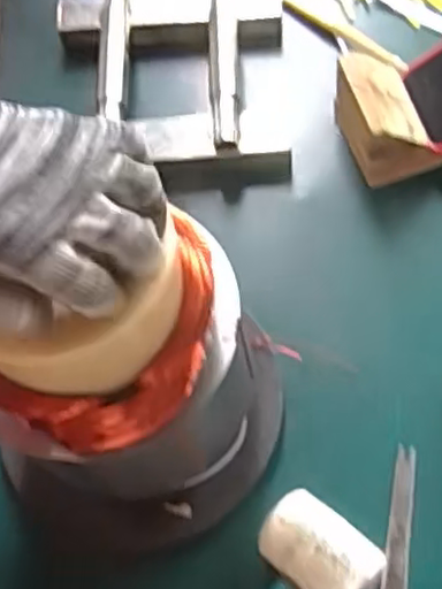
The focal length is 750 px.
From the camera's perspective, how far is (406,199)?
1.947 feet

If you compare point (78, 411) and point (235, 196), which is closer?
point (78, 411)

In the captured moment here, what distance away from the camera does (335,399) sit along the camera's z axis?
1.709 feet

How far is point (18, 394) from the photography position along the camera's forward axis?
371mm

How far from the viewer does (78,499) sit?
1.673 ft

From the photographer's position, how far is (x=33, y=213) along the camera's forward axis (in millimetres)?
297

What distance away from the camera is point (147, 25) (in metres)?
0.662

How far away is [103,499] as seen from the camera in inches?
19.96

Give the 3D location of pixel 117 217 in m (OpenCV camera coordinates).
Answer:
(-0.040, -0.030, 0.300)

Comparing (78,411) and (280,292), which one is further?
(280,292)

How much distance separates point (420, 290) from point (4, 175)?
349 mm

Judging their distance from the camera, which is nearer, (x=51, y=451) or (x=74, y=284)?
(x=74, y=284)

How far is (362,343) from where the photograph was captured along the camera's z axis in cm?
53.9

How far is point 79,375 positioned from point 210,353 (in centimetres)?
7.5

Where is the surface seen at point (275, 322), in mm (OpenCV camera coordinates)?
(40, 21, 551)

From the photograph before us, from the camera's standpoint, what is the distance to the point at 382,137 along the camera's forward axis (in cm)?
54.8

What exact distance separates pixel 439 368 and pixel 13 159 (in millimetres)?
335

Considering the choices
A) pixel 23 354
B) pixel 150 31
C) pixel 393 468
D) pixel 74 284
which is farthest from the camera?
pixel 150 31

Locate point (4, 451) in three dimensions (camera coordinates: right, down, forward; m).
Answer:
(-0.149, 0.108, 0.530)

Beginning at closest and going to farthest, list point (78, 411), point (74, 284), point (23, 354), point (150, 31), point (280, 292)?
point (74, 284), point (23, 354), point (78, 411), point (280, 292), point (150, 31)

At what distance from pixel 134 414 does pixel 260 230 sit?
0.260m

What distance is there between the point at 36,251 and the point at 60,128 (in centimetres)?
6.0

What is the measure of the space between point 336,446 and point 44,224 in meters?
0.289
